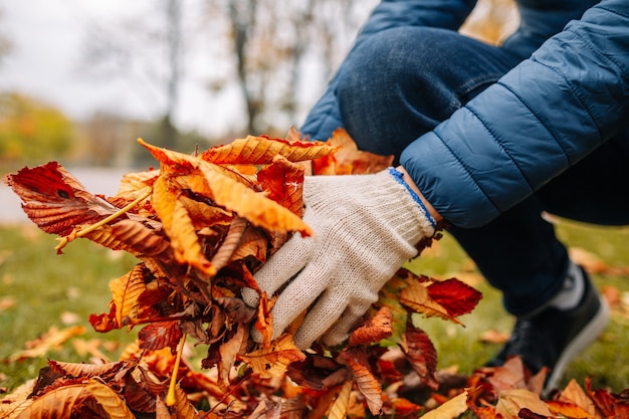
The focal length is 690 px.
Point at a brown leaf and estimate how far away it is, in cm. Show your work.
Position in the image: (265, 151)
Edges: (199, 155), (338, 148)
Size in pixels = sqrt((338 - 199)^2 + (155 - 148)^2) = 139 px
Actual size ≈ 13.3 cm
Distance from the camera = focal length * actual size / size in pixels = 690 * 13.3 / 139 = 66.0 cm
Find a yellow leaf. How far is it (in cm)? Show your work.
Position in the image: (229, 192)
Edges: (141, 142), (309, 234)
Size in pixels = sqrt((309 - 141)^2 + (234 - 142)^2) = 192 px
Actual size ≈ 16.1 cm
Distance from the camera = focal length * actual size / size in pixels = 690 * 16.1 / 192 = 57.9 cm
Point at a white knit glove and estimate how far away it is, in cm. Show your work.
Position in the image: (342, 252)
Edges: (259, 339), (402, 180)
Size in pixels = sqrt((402 - 259)^2 + (339 - 180)^2) = 214 px
Actual size ≈ 21.2 cm
Distance from the camera = focal length * actual size / size in pixels = 690 * 21.2 / 214 = 68.4 cm
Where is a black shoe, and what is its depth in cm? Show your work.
Position in the image: (556, 335)
Edges: (489, 366), (606, 302)
Size in pixels = sqrt((606 - 489)^2 + (366 - 302)^2) = 133 px
Actual size ≈ 19.2 cm
Distance from the camera = focal length * actual size / size in pixels = 690 * 19.2 / 133 = 99.6 cm
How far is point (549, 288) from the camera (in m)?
0.969
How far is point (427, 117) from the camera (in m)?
0.828
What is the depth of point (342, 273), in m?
0.680
